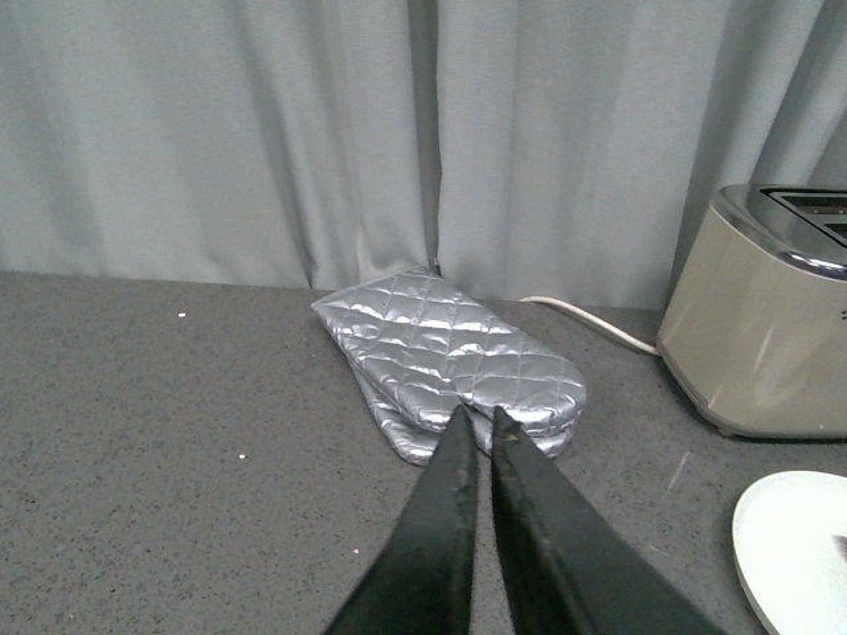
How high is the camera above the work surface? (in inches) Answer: 13.3 inches
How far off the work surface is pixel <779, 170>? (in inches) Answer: 7.0 inches
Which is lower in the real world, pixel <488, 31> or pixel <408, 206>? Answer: Pixel <408, 206>
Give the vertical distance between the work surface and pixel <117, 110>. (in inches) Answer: 7.8 inches
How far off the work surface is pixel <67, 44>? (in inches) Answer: 10.0 inches
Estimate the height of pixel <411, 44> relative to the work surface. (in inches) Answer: 10.6 inches
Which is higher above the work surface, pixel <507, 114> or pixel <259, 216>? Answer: Pixel <507, 114>
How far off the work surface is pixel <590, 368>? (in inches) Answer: 0.0 inches
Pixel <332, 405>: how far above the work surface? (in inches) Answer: 0.0 inches
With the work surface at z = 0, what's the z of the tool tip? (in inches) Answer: 10.4 inches
